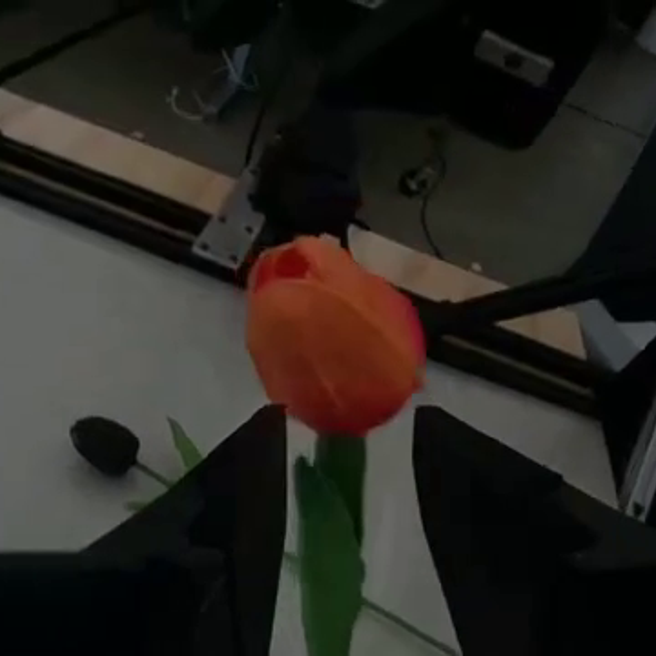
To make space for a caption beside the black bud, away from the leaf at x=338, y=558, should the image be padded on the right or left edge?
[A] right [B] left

[B]

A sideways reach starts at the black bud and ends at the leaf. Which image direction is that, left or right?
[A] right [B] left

[A]

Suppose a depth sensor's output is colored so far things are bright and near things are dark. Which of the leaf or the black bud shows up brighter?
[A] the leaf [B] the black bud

[B]

